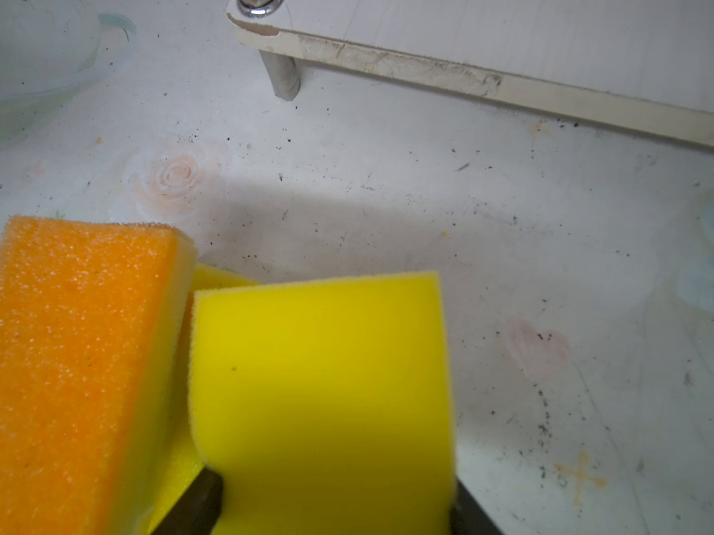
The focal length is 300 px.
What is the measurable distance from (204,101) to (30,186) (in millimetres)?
166

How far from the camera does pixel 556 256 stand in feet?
0.696

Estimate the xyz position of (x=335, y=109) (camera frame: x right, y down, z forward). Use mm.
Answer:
(-19, -117, 245)

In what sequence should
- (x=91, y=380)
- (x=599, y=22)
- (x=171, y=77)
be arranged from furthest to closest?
(x=171, y=77) → (x=599, y=22) → (x=91, y=380)

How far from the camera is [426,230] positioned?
0.218 metres

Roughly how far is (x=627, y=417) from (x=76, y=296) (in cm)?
28.0

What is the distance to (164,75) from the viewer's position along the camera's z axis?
0.260 meters

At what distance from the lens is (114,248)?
0.332 ft

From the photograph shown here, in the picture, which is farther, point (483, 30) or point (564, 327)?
point (564, 327)

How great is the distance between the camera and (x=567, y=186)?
0.736ft

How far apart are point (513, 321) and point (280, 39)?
8.65 inches

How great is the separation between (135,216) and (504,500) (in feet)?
1.022

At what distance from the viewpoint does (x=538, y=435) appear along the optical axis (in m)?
0.185

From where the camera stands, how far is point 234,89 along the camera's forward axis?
25.3cm

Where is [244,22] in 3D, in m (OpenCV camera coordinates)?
(-0.071, -0.141, 0.184)

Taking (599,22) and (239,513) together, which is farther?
(599,22)

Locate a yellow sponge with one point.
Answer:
(322,393)

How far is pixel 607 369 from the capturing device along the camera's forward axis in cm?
19.4
